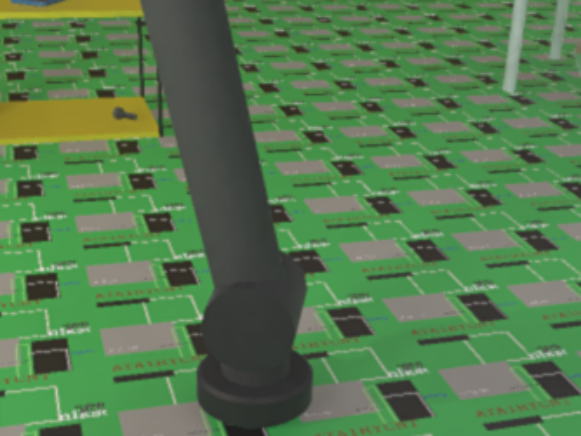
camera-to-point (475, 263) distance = 1.29 m
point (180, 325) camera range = 1.11 m
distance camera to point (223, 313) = 0.88 m
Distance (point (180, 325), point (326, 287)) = 0.20 m
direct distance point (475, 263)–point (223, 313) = 0.52 m
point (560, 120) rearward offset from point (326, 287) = 0.73 m
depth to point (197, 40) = 0.81 m
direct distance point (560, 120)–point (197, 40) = 1.29 m
